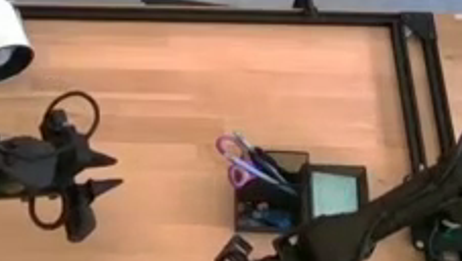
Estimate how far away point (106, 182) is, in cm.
90.5
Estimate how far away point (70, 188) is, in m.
0.88
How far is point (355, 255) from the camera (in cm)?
74.6
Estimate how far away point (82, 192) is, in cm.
86.3
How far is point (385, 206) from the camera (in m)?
0.72
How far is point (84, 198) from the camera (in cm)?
86.0
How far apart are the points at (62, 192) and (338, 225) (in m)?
0.36
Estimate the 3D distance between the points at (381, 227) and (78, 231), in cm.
36.8
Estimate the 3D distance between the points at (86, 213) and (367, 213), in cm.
34.4
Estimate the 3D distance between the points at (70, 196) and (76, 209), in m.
0.03
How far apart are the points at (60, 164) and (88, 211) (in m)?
0.07
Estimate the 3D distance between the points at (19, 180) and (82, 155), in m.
0.10
